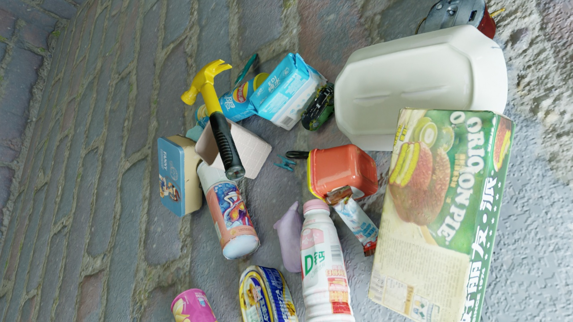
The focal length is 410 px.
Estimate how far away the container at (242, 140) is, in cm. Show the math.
Endpoints: (201, 132), (262, 166)
True span ~ 13.6 cm
Span in the image = sqrt((262 - 201)**2 + (166 - 132)**2) = 70 px
Distance = focal length * true span / span in the image = 410 * 13.6 / 70 = 79.7 cm
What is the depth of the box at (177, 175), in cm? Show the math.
Endpoints: (178, 135), (182, 216)
True span ~ 17.7 cm
Span in the image = sqrt((182 - 178)**2 + (216 - 135)**2) = 81 px
Distance = focal length * true span / span in the image = 410 * 17.7 / 81 = 89.6 cm
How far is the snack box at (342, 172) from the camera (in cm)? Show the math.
Endpoints: (307, 170), (376, 170)
True span ~ 10.3 cm
Span in the image = 376 - 307 = 69 px
Distance = focal length * true span / span in the image = 410 * 10.3 / 69 = 61.2 cm
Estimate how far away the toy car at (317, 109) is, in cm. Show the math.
Endpoints: (334, 85), (305, 129)
True span ~ 9.1 cm
Span in the image = sqrt((334 - 305)**2 + (129 - 85)**2) = 53 px
Distance = focal length * true span / span in the image = 410 * 9.1 / 53 = 70.4 cm
